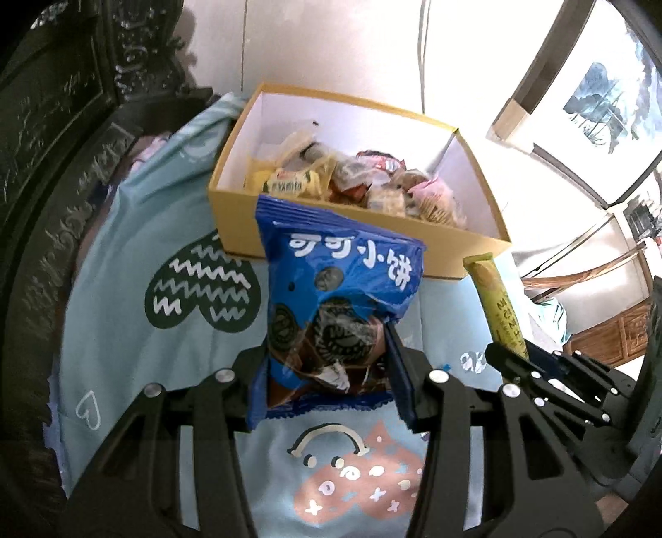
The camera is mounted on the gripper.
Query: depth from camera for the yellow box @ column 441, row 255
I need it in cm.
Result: 26.9 cm or so.
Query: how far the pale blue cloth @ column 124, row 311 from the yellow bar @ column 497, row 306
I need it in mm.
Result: About 378 mm.
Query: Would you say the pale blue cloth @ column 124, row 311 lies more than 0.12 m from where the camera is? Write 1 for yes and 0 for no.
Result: 1
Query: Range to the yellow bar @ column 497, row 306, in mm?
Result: Approximately 153 mm.
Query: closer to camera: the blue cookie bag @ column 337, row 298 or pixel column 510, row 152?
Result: It looks like the blue cookie bag @ column 337, row 298 is nearer.
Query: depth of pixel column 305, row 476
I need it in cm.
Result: Somewhere near 19.4 cm.
